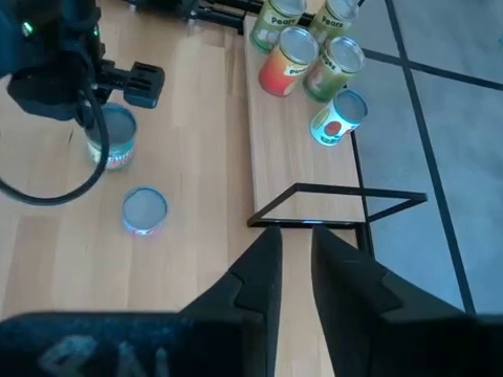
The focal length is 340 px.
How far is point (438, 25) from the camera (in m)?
2.649
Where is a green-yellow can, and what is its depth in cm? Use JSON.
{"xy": [335, 16], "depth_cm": 60.0}
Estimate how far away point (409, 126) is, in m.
2.076
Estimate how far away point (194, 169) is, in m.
0.554
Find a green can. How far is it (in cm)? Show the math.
Pixel: (337, 64)
Opposite edges: (308, 92), (356, 43)
Span in pixels = √((356 - 308)² + (92 - 43)²) = 69 px
True span ≈ 11.6 cm
Distance from the camera = focal length × true span / span in pixels = 340 × 11.6 / 69 = 57.2 cm
